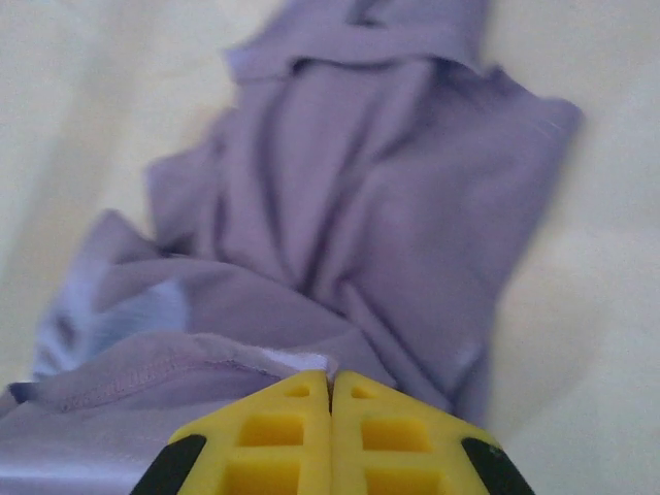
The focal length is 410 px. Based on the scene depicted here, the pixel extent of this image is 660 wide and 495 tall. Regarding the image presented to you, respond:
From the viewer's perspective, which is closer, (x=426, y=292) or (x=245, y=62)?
(x=426, y=292)

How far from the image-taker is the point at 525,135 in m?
0.188

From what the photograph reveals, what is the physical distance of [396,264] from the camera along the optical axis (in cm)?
18.5

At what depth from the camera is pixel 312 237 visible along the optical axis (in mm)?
198

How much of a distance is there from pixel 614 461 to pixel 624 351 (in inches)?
1.74

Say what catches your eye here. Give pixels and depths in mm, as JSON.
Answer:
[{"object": "t-shirt", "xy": [361, 227], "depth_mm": 190}]

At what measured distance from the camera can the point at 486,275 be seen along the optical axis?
0.616ft

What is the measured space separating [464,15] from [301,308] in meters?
0.175

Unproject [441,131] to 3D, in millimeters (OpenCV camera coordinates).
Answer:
(56, -57, 198)

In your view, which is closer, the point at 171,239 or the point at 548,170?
the point at 548,170

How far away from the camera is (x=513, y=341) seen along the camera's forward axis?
0.187m

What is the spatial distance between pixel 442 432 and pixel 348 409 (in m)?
0.017

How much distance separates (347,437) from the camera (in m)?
0.064

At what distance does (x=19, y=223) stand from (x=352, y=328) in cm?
41.0

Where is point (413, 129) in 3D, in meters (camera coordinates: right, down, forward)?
(0.041, -0.057, 0.196)

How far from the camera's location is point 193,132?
32.1 cm

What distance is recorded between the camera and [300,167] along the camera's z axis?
0.223m

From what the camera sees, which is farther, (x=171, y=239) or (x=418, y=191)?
(x=171, y=239)
